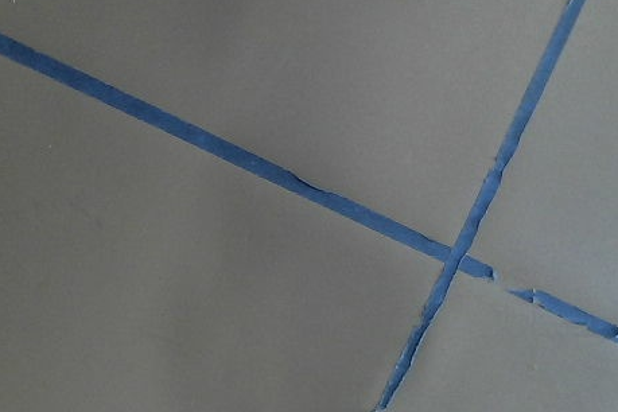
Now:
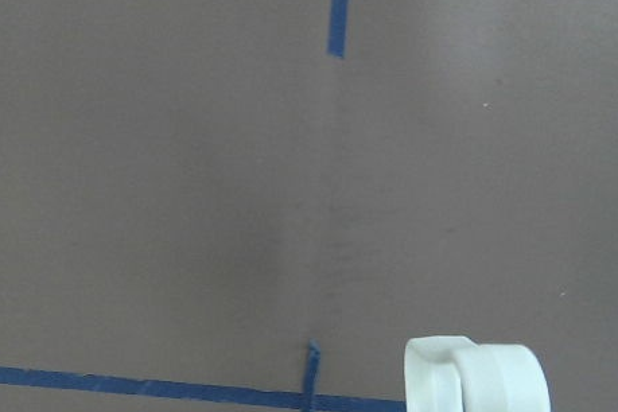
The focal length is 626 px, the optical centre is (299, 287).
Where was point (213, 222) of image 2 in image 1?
out of view
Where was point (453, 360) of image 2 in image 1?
moved
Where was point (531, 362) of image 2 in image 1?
moved
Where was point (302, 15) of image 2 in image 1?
out of view
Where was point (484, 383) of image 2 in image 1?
moved
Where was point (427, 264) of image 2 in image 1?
out of view
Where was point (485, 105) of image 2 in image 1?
out of view
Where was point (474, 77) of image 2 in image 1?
out of view
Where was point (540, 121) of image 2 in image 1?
out of view
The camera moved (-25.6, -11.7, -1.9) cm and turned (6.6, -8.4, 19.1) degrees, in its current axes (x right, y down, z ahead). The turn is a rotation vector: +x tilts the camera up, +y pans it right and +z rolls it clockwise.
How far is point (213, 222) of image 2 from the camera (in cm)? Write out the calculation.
Same point in image 1: out of view, so can't triangulate
Depth by eye ≈ 36.9 cm
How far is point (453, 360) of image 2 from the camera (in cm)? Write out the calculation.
Same point in image 1: it moved, so can't triangulate
Depth by eye ≈ 15.5 cm
